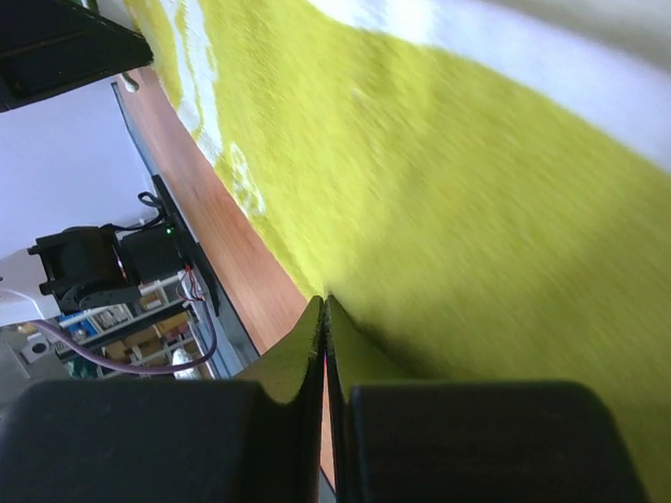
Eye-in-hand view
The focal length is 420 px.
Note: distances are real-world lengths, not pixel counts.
**Question:** Checking: how far is the spot at pixel (537, 275) from the spot at pixel (28, 277)?
**Answer:** 48.1 cm

**Question:** What's the range from the camera to the spot at pixel (246, 86)?
**Answer:** 13.5 cm

**Question:** Camera-to-spot at pixel (98, 37) range?
**Answer:** 22.6 cm

**Question:** From the camera, how far is the spot at pixel (28, 277)?
**Answer:** 40.6 cm

